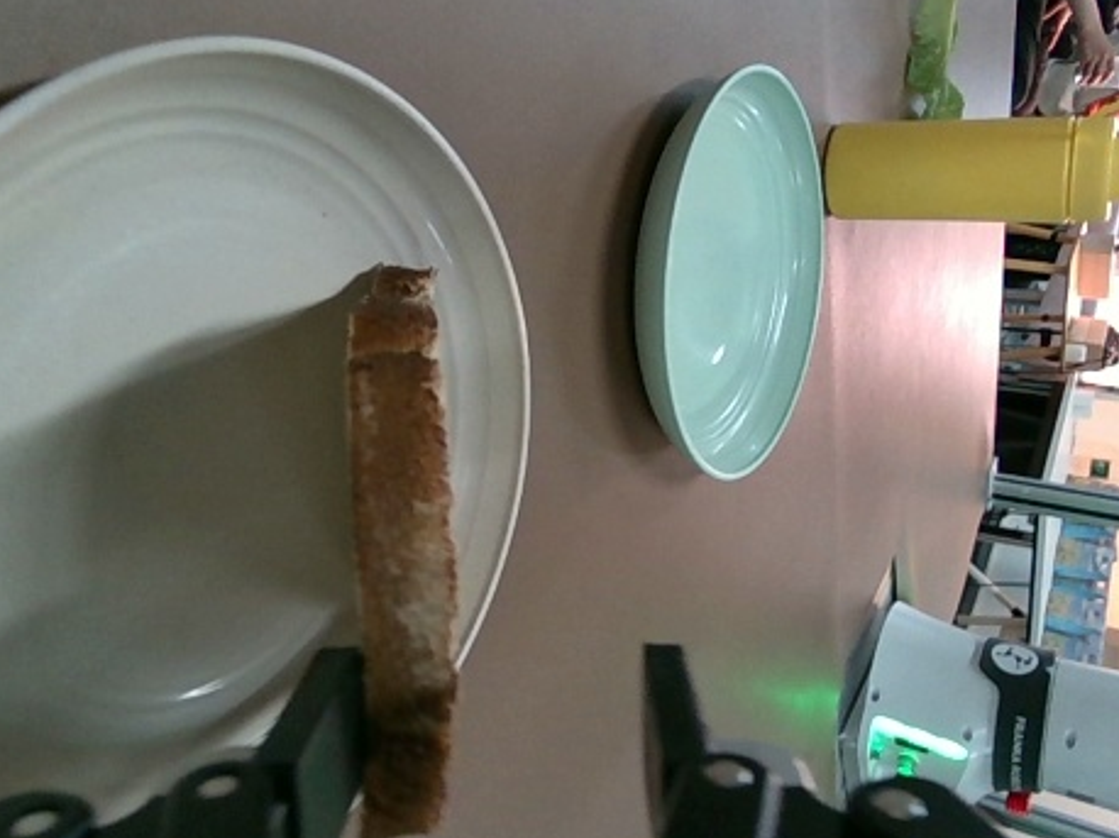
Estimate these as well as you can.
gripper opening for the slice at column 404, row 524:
17 mm.
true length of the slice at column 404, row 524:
97 mm.
